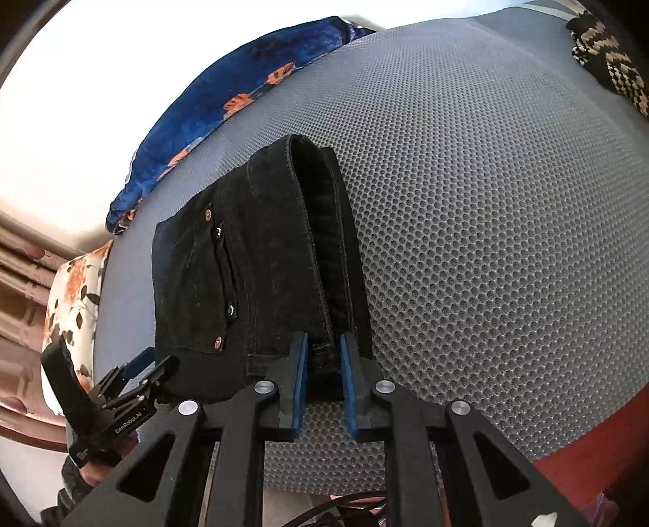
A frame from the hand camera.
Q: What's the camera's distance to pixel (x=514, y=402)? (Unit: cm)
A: 9.3
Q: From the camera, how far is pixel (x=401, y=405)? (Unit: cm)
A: 6.7
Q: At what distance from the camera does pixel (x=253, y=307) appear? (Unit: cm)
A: 16.3
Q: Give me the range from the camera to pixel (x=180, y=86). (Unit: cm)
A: 36.2
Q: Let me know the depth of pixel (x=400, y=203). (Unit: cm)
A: 17.0
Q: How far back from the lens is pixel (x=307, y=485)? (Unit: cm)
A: 12.8
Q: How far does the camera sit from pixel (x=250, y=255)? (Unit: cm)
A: 16.4
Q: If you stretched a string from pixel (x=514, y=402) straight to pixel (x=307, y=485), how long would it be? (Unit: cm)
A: 14.5
